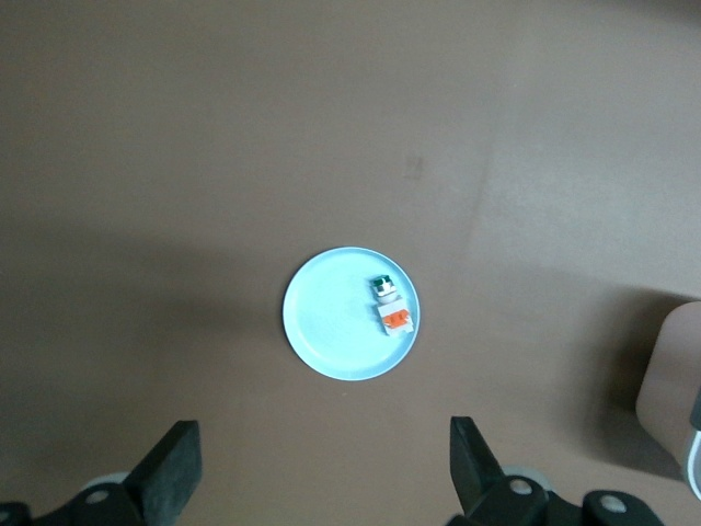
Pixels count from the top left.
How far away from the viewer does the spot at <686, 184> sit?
55.5 centimetres

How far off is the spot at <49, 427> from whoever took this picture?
62.5 centimetres

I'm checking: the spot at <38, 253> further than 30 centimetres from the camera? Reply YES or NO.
YES

